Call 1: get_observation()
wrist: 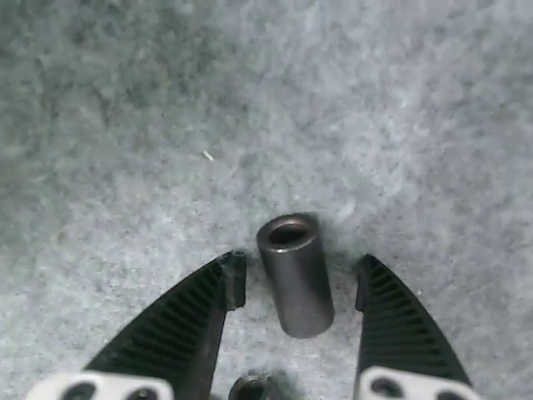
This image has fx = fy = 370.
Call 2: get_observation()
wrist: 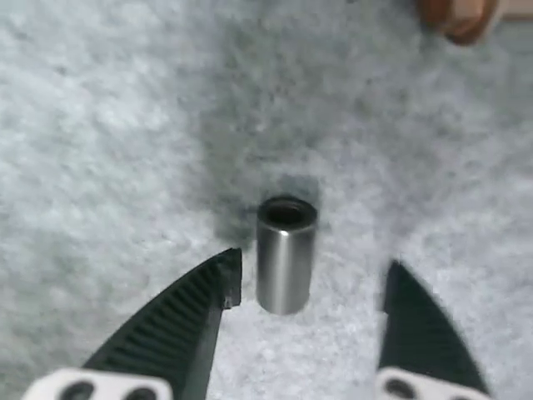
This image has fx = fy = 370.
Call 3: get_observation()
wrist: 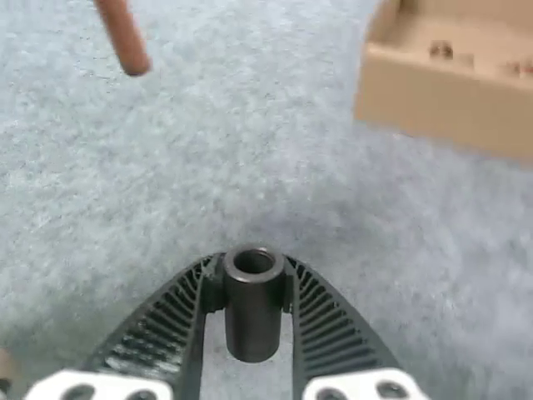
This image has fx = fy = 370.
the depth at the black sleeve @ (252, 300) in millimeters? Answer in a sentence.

Measured from the camera, the black sleeve @ (252, 300) is 118mm away.

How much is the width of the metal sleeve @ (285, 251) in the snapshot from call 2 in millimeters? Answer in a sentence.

Edge to edge, the metal sleeve @ (285, 251) in the snapshot from call 2 spans 17mm.

